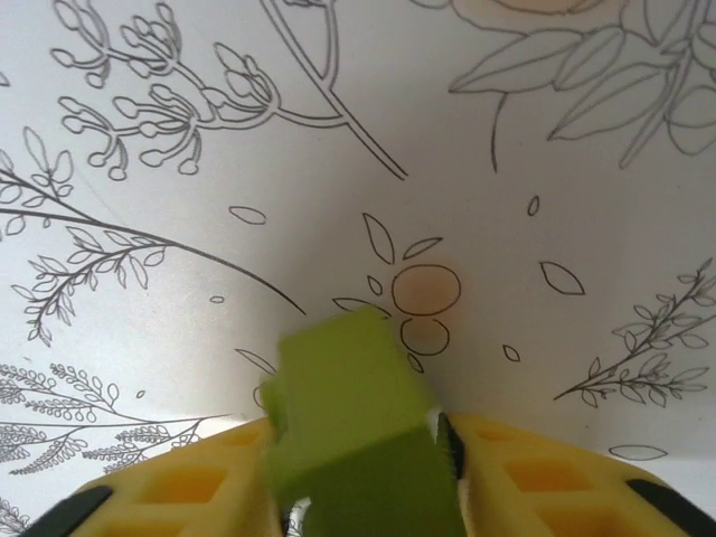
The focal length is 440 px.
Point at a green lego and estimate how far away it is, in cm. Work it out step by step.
Pixel: (349, 407)
Edges: (265, 454), (435, 417)
Span in the image = √((435 − 265)² + (454 − 417)²) = 174 px
Real span ≈ 2.8 cm
Distance = focal length × real span ÷ span in the image = 440 × 2.8 ÷ 174 = 7.1 cm
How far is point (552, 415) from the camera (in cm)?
9.0
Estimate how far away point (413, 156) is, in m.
0.072
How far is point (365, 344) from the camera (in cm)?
7.9
